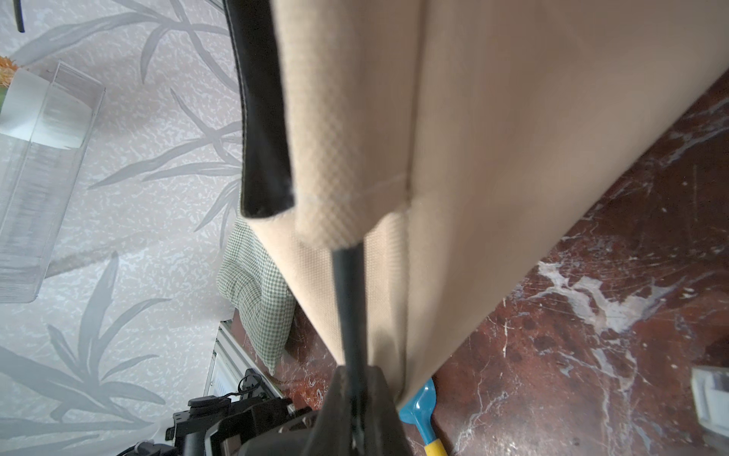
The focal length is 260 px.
Order the point at (370,386) and the point at (196,41) by distance to the camera: which is closest?

Looks like the point at (370,386).

Order the point at (87,409) and the point at (583,381) by distance to the camera: which is closest?

Looks like the point at (583,381).

distance from camera to the point at (94,439)?

Maybe 547 millimeters.

Can you tell how far the point at (131,336) is from the camera?

571 millimeters, roughly.

I need the actual distance from the point at (87,409) to the point at (196,41), not the on-screen one.

Just about 783 millimeters.

Let me know the depth of the point at (183,262).

Roughly 623 millimeters from the viewpoint.

distance from the point at (131,336) to the point at (183,262)?

Straight line: 178 millimeters.

